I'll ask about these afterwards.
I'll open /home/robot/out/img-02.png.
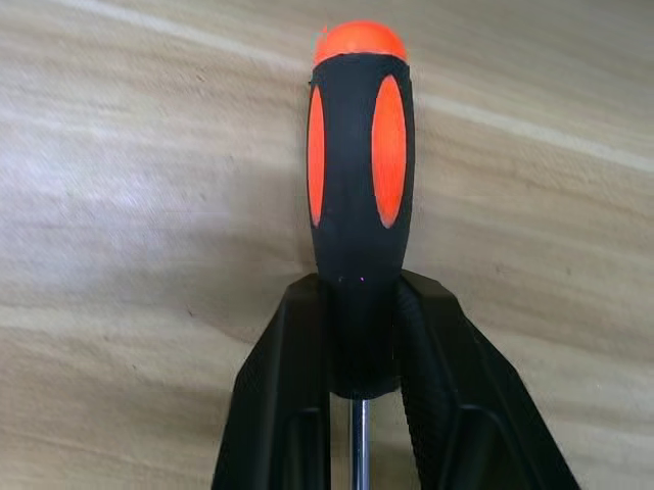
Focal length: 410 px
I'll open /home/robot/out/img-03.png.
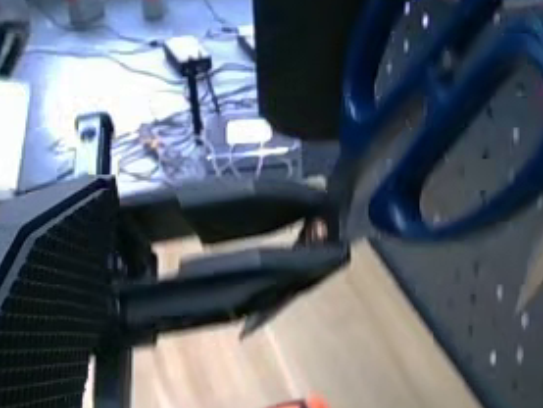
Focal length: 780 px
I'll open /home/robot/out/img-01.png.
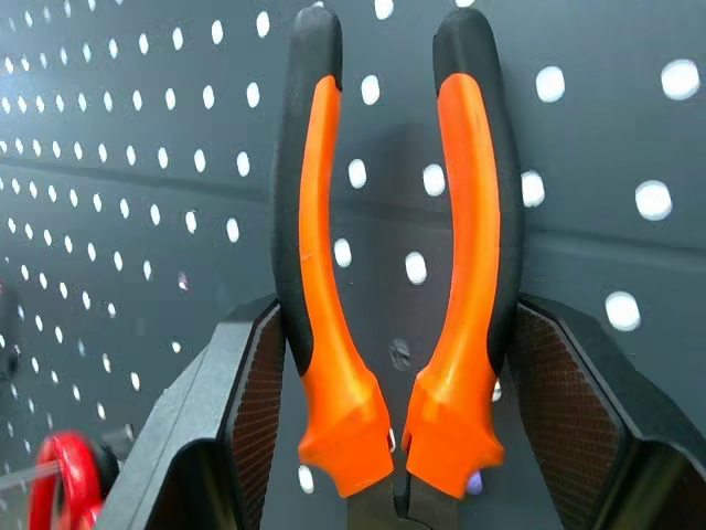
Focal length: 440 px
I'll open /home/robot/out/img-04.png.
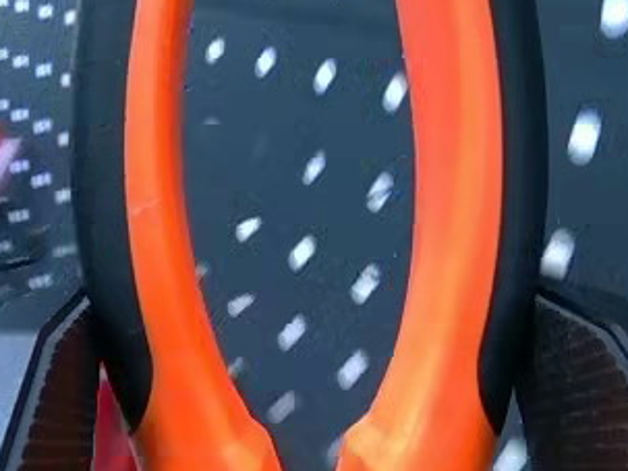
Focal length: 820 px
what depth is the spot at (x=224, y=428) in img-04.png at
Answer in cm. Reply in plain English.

The spot at (x=224, y=428) in img-04.png has a depth from the camera of 8.3 centimeters.

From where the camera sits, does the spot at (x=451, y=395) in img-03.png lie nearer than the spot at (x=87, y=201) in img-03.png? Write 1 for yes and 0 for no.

0

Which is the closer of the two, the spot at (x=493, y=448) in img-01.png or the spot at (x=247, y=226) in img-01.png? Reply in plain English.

Checking the spot at (x=493, y=448) in img-01.png against the spot at (x=247, y=226) in img-01.png, the one with less depth is the spot at (x=493, y=448) in img-01.png.

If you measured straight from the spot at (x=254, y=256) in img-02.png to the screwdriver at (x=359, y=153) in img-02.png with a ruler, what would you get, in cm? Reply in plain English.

The estimated distance from the screwdriver at (x=359, y=153) in img-02.png to the spot at (x=254, y=256) in img-02.png is 3.9 centimeters.

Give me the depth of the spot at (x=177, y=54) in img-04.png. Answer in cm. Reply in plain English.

The spot at (x=177, y=54) in img-04.png lies at roughly 8.9 centimeters from the camera.

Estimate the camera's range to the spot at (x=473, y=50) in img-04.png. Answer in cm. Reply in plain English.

The depth of the spot at (x=473, y=50) in img-04.png is 8.8 centimeters.

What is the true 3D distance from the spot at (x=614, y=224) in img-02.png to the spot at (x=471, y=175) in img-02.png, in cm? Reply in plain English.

The spot at (x=614, y=224) in img-02.png and the spot at (x=471, y=175) in img-02.png sit about 5.2 centimeters from each other.

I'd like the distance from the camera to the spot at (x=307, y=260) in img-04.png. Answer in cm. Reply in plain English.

Relative to the camera, the spot at (x=307, y=260) in img-04.png sits at a depth of 22.4 centimeters.

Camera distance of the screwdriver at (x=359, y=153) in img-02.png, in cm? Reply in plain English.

The estimated depth of the screwdriver at (x=359, y=153) in img-02.png from the camera is 8.4 centimeters.

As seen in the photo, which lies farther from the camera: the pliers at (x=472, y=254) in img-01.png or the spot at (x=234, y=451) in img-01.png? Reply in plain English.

Between the pliers at (x=472, y=254) in img-01.png and the spot at (x=234, y=451) in img-01.png, the object deeper in the scene is the pliers at (x=472, y=254) in img-01.png.

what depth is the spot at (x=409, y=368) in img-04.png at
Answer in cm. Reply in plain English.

The camera sees the spot at (x=409, y=368) in img-04.png at a depth of 8.7 centimeters.

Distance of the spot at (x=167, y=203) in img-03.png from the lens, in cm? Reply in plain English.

The camera is separated from the spot at (x=167, y=203) in img-03.png by 27.5 centimeters.

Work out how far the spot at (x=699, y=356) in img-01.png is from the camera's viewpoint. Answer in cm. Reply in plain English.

The spot at (x=699, y=356) in img-01.png sits 8.9 centimeters from the camera.

